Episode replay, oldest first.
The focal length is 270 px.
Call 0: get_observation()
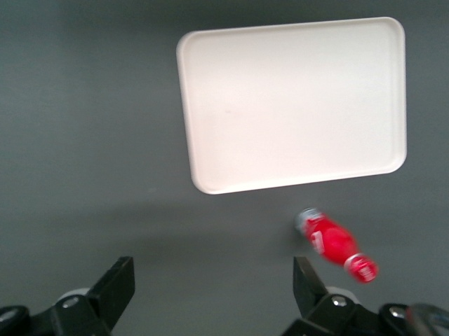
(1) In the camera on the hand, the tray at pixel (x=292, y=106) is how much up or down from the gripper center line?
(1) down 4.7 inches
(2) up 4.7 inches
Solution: 2
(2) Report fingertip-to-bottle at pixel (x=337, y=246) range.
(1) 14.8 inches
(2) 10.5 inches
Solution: 2
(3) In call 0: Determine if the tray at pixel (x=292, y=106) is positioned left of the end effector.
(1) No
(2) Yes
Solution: 1
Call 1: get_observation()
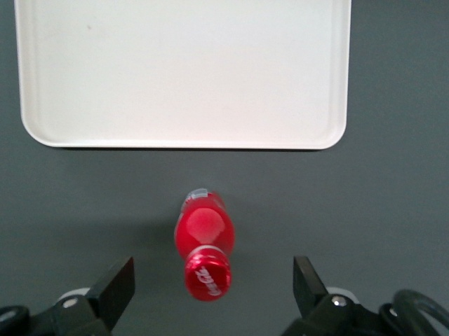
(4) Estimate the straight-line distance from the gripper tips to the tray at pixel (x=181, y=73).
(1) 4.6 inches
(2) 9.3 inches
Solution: 2
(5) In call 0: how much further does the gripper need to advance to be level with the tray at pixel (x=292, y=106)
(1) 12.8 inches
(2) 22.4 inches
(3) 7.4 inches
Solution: 1
